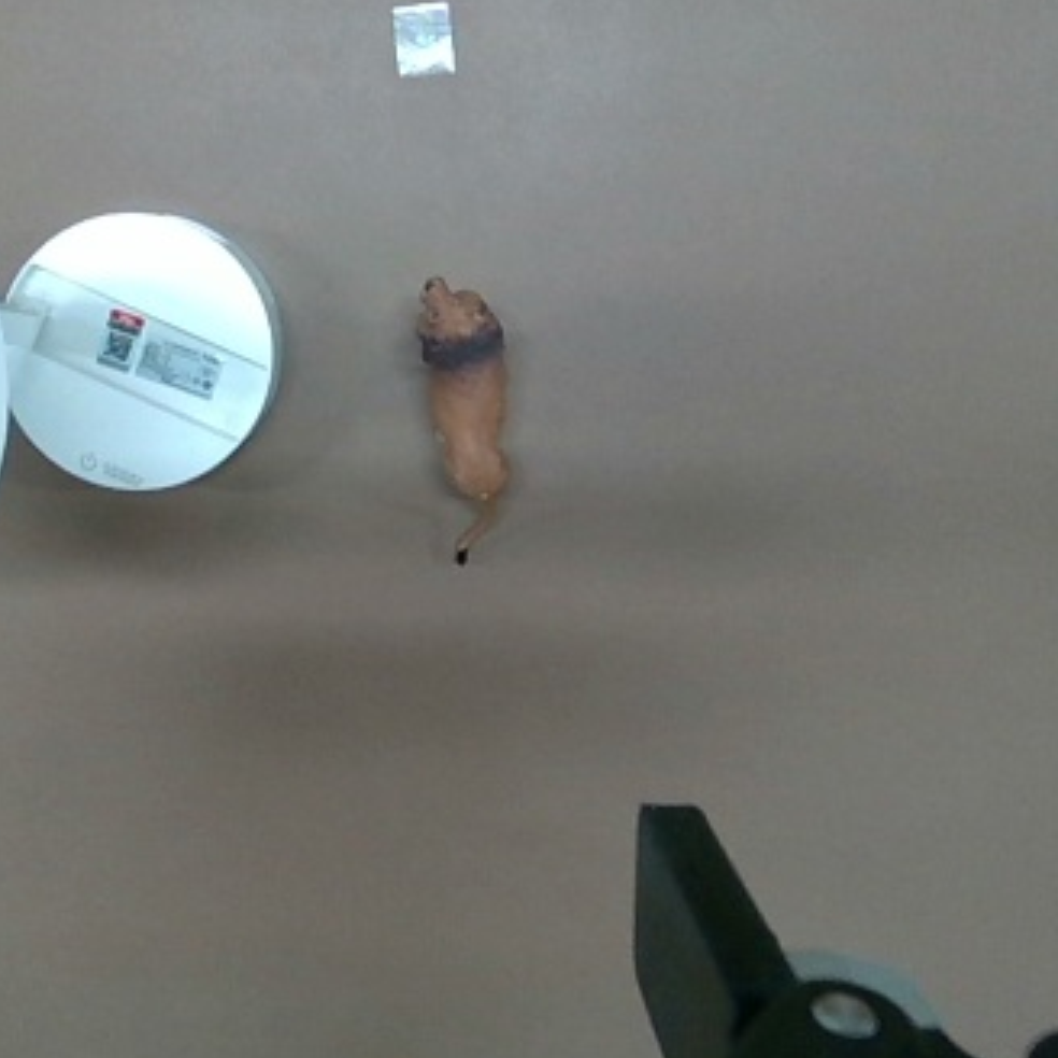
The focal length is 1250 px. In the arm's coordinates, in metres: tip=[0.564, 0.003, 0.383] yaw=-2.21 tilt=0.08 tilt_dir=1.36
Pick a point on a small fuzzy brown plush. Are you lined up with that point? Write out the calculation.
Small fuzzy brown plush: pixel (459, 330)
Spot straight below the gripper: (392, 392)
Error right in the image: about 0.029 m
Error up in the image: about 0.034 m
Image right, in the arm's axes = (cos(yaw), sin(yaw)) = (cos(-2.21), sin(-2.21)) = (-0.597, -0.803)
Image up, in the arm's axes = (-sin(yaw), cos(yaw)) = (0.803, -0.597)
Move = error right * image right + error up * image up = 0.029 * (-0.597, -0.803) + 0.034 * (0.803, -0.597) = (0.010, -0.044) m
New position = tip + move = (0.564, 0.003) + (0.010, -0.044) = (0.574, -0.041) m
Distance to move = sqrt(0.010^2 + (-0.044)^2) = 0.045 m
Lined up (within 0.02 m)? 0.045 >= 0.02, so no
